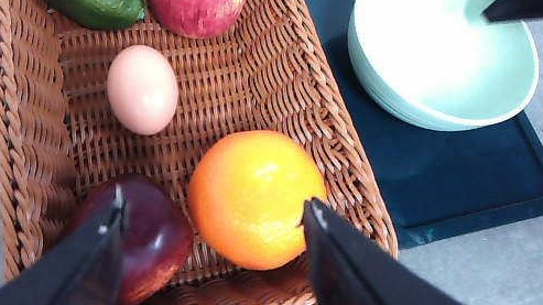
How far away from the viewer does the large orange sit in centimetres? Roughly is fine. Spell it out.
Twenty-six centimetres.

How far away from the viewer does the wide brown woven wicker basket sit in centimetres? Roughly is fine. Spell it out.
Thirty-five centimetres.

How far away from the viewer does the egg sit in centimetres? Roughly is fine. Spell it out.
Thirty centimetres.

